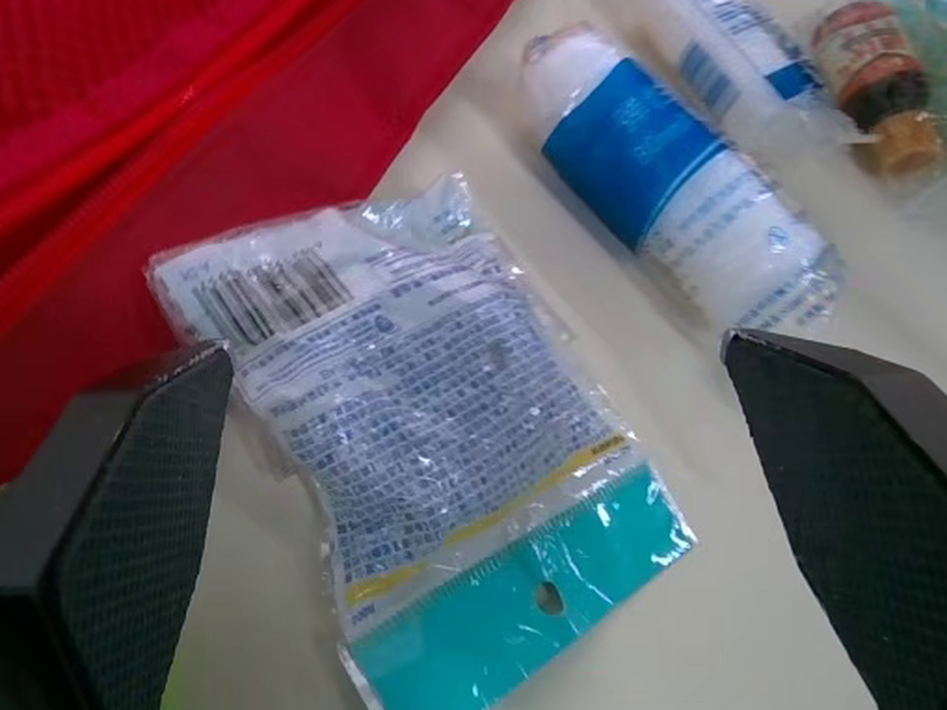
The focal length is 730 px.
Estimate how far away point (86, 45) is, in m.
0.143
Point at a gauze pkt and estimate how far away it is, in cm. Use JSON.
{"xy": [430, 435], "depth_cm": 13.1}
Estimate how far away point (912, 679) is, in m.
0.066
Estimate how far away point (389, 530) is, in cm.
12.0
